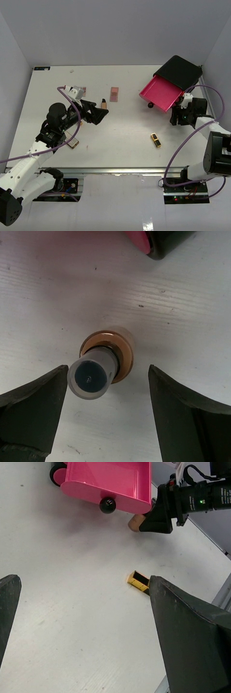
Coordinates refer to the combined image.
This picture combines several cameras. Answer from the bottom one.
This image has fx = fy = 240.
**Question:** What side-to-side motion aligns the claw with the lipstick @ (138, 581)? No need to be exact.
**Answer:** Right 10 cm.

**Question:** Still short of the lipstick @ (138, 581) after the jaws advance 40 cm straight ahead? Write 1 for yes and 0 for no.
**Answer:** 0

